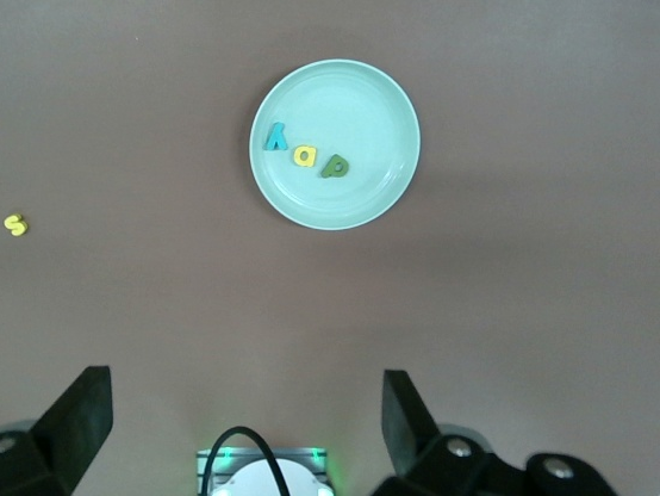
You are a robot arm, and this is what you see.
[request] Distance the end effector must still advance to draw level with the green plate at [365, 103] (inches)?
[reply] 15.4in.
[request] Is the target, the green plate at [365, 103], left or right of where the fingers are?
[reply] Right.
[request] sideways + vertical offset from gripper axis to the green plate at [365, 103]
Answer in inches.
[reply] Right 4.4in, then up 5.6in.
